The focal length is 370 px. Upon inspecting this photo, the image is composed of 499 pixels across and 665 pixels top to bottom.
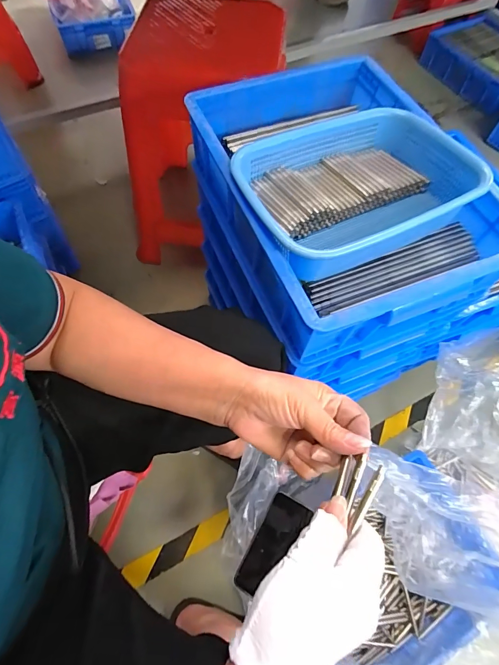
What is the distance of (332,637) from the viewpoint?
236 mm

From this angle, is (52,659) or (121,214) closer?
(52,659)

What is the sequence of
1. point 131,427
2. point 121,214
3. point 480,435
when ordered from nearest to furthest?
1. point 131,427
2. point 480,435
3. point 121,214

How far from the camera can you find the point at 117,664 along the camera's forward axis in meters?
0.34

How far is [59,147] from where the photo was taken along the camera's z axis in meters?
1.23

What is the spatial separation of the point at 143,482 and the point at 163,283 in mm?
514

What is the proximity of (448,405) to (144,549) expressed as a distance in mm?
672

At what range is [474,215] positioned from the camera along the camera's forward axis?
1.537 ft

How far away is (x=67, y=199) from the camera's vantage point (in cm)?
103.2

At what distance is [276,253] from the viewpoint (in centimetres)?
39.8

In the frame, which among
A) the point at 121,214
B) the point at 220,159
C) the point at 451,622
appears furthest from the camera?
the point at 121,214

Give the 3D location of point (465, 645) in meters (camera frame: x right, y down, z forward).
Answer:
(0.322, 0.469, 0.559)

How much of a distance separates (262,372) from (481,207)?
0.35m

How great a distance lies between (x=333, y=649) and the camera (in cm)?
23.6

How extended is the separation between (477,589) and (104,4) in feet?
6.27

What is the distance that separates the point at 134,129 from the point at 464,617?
3.409ft

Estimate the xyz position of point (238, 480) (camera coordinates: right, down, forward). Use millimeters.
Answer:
(-21, 264, 647)

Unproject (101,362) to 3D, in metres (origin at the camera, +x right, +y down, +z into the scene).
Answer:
(-0.136, 0.028, 0.328)

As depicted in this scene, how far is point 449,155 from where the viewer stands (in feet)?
1.61

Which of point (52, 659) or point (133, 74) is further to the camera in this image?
point (133, 74)

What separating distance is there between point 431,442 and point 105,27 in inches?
65.82

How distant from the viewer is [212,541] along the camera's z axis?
71.0cm

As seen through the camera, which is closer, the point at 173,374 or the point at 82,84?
the point at 173,374
